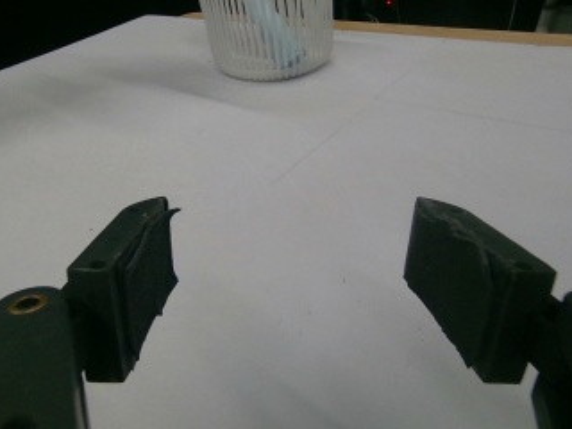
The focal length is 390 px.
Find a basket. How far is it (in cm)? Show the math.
Pixel: (238, 49)
Endpoints: (210, 41), (331, 41)
Span in the image = 331 - 210 = 121 px
True span: about 11.6 cm
Distance = focal length * true span / span in the image = 390 * 11.6 / 121 = 37.4 cm
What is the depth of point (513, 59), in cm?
32.2
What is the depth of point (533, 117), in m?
0.250
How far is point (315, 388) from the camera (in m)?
0.140
